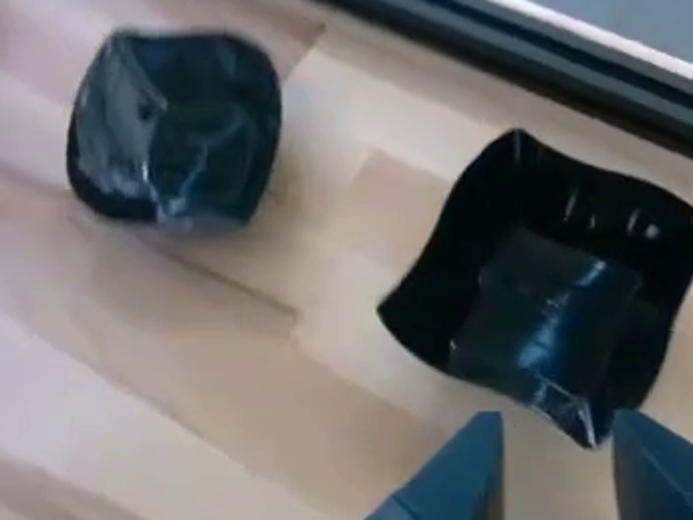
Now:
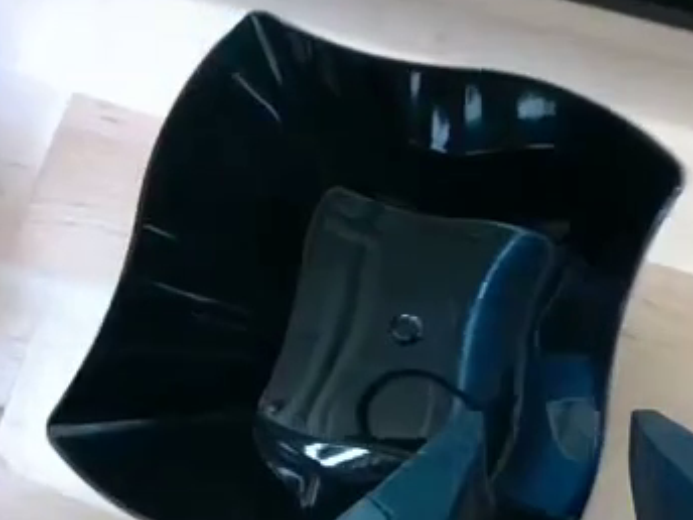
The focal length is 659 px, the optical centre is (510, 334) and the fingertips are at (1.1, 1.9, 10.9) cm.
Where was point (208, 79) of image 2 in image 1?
[484, 160]
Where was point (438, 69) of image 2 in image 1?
[606, 172]
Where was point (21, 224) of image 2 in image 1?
[330, 214]
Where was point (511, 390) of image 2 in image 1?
[603, 351]
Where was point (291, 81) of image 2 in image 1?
[521, 167]
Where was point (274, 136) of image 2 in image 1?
[502, 193]
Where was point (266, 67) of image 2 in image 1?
[514, 158]
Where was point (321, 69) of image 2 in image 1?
[539, 163]
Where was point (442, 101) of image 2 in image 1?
[591, 187]
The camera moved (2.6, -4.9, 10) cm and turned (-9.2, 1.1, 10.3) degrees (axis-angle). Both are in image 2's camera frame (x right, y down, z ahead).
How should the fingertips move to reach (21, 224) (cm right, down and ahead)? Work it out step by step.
Match in image 1: (330, 214)
Lens distortion: small
Without the rotation = (330, 214) rotated by (9.2, -1.1, -10.3) degrees = (280, 138)
Shift in x = 280 - 21 = 259 px
Pixels from centre = 280 - 510 = -230 px
Depth = (focal length × move right - pixels from centre × move ahead) / shift = (659 × 2.6 - (-230) × 10) / 259 = (1713.4 - (-2300)) / 259 = 4013.4 / 259 = 15.5 cm
Right of the camera ≈ -11.7 cm
Down from the camera ≈ -2.6 cm
Offset = (right, down, depth) - fingertips = (-11.7, -2.6, 15.5) - (1.1, 1.9, 10.9) = (-12.8, -4.5, 4.6) cm
Is that point where the fingertips would close? no
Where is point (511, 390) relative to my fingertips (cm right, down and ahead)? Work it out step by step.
Match in image 1: (603, 351)
Lens distortion: small
Without the rotation = (603, 351) rotated by (9.2, -1.1, -10.3) degrees = (583, 229)
Shift in y = 229 - 390 = -161 px
Pixels from centre = 229 - 334 = -105 px
Depth = (focal length × move down - pixels from centre × move ahead) / shift = (659 × (-4.9) - (-105) × 10) / (-161) = (-3229.1 - (-1050)) / (-161) = -2179.1 / (-161) = 13.5 cm
Right of the camera = (x - centre x) × depth / focal length = (511 - 510) × 13.5 / 659 = 0.0 cm
Down from the camera = (y - centre y) × depth / focal length = (390 - 334) × 13.5 / 659 = 1.1 cm
Offset = (right, down, depth) - fingertips = (0.0, 1.1, 13.5) - (1.1, 1.9, 10.9) = (-1.1, -0.8, 2.6) cm
Is that point where the fingertips would close? no
